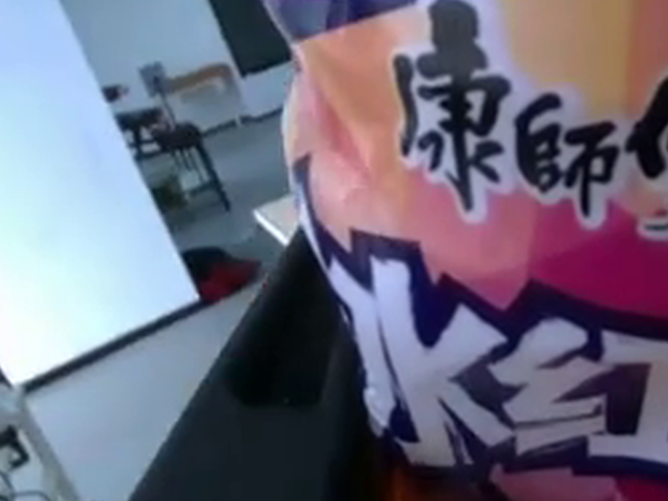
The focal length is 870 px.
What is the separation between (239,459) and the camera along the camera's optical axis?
81mm

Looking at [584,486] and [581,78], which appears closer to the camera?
[581,78]

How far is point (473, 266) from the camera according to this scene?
0.07 meters

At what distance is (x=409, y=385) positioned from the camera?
0.08 m

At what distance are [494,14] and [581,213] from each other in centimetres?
1.6

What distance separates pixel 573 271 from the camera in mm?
65

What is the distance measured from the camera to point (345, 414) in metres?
0.08

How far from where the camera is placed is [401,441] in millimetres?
83

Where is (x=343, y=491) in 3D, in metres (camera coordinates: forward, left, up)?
(0.080, -0.001, -0.021)

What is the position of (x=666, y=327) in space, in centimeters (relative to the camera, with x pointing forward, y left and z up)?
(6.6, -2.6, -0.6)

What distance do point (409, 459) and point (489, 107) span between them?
38 mm

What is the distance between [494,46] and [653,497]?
0.149ft

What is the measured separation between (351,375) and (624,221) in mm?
35

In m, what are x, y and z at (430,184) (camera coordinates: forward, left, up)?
(0.065, -0.007, 0.005)

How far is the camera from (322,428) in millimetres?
83

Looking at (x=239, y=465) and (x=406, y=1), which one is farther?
(x=239, y=465)

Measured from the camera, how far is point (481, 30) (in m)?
0.06

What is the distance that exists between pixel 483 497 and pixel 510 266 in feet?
0.09

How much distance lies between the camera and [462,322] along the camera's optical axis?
0.07m
